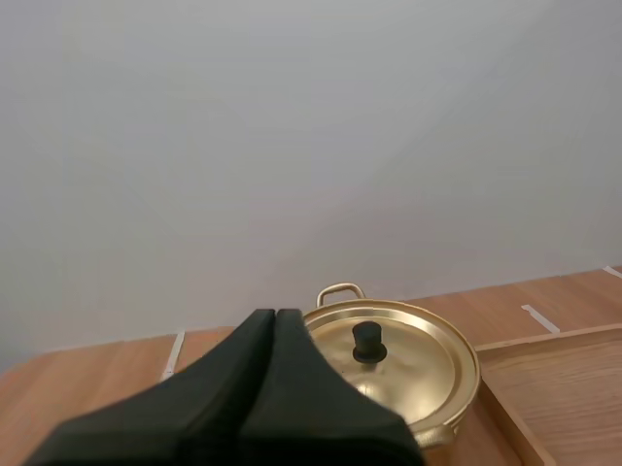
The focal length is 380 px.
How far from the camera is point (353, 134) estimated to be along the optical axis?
0.45 m

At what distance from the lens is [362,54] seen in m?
0.42

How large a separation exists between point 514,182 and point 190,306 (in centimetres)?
45.4

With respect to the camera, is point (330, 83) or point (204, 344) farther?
point (204, 344)

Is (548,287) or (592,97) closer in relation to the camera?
(592,97)

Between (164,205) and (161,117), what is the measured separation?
10.2 centimetres

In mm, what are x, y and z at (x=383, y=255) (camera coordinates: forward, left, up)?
(505, -90, -38)

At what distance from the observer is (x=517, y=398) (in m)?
0.34

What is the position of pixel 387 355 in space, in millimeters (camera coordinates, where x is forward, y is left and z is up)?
(305, -58, -104)

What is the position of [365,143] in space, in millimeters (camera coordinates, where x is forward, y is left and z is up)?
(454, -60, 101)

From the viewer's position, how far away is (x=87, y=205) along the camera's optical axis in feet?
1.46

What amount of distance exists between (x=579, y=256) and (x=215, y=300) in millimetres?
515

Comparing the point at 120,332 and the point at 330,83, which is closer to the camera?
the point at 330,83

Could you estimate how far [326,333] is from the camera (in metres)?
0.35

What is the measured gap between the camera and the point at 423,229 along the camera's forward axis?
1.636 feet

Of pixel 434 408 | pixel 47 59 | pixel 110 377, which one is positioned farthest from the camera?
pixel 110 377

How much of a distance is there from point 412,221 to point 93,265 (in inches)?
16.01

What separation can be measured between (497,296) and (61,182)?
56.2 cm

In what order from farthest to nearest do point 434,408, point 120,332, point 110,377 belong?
point 120,332 > point 110,377 > point 434,408

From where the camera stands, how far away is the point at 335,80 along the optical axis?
1.396 ft

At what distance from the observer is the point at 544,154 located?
18.98 inches

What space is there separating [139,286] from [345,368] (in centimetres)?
31.4

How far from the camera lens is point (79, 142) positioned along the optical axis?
0.42 metres
